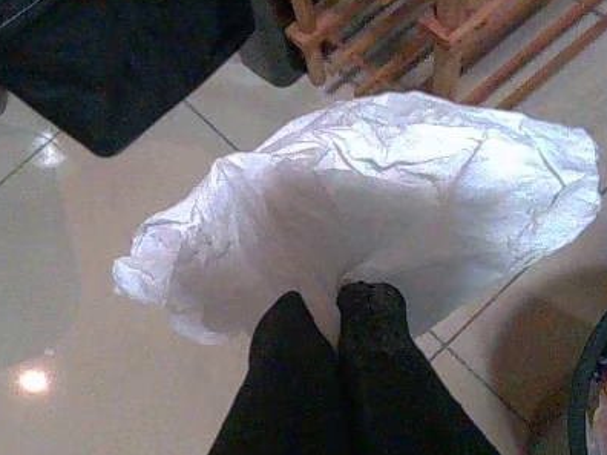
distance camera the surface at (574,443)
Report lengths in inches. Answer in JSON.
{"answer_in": 15.2}
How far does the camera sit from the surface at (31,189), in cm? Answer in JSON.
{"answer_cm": 80.9}
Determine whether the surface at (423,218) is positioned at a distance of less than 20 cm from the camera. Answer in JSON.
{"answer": true}
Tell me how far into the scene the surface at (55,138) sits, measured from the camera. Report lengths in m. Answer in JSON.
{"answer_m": 0.830}
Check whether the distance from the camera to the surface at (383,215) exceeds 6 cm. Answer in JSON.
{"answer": true}
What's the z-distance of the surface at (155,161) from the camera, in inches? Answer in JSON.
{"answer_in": 31.2}
